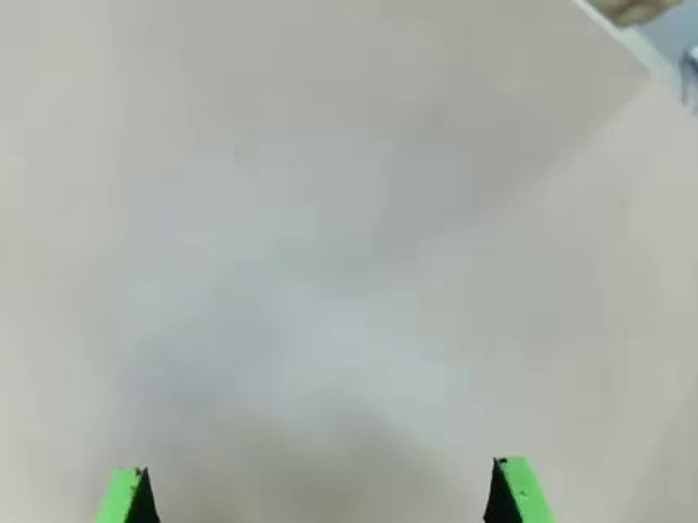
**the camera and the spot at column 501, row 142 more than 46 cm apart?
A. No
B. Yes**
A

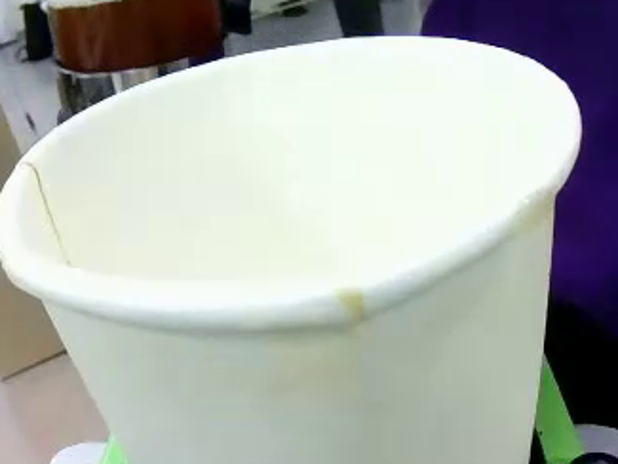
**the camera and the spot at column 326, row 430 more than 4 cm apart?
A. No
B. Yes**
B

